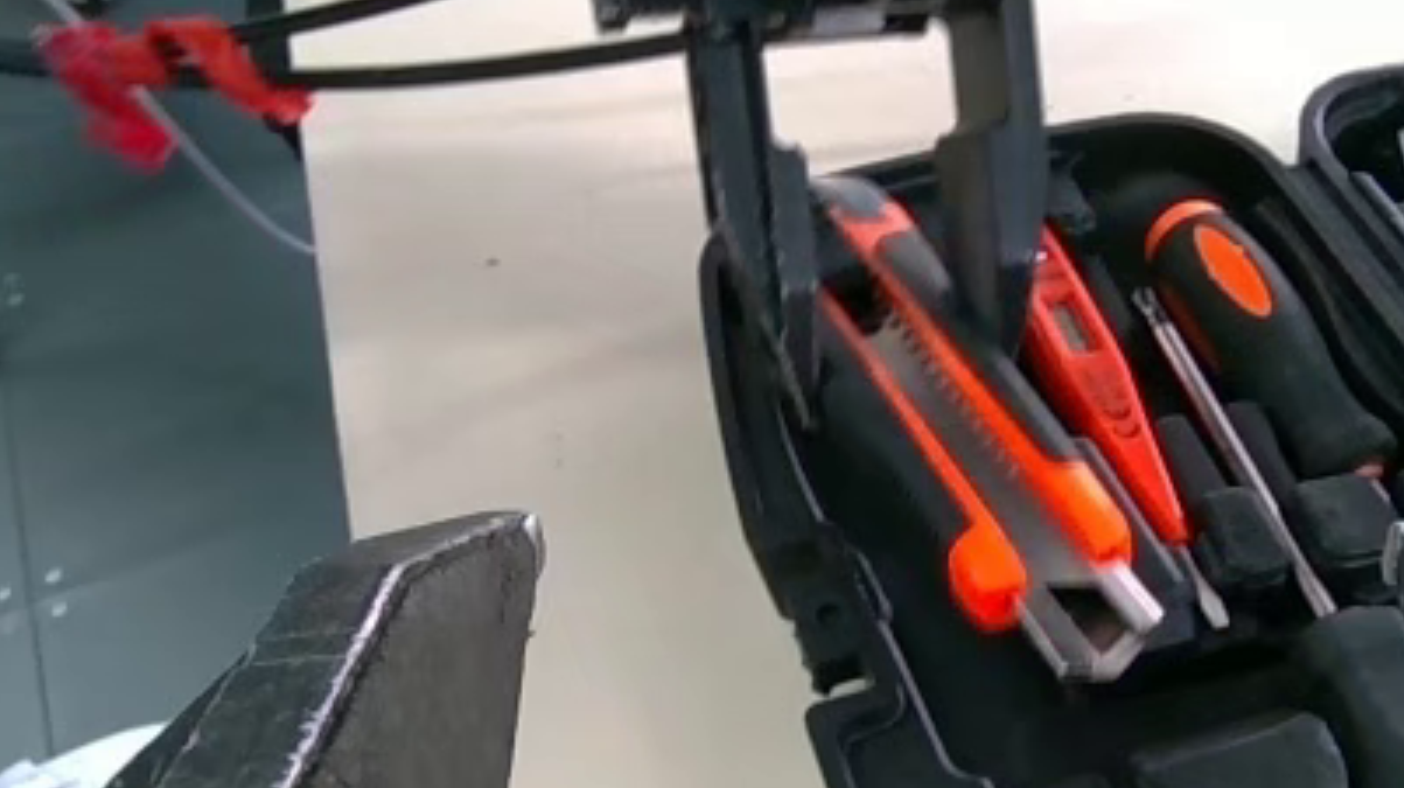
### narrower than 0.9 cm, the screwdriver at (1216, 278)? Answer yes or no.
No

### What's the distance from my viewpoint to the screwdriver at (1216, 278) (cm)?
About 29.6 cm

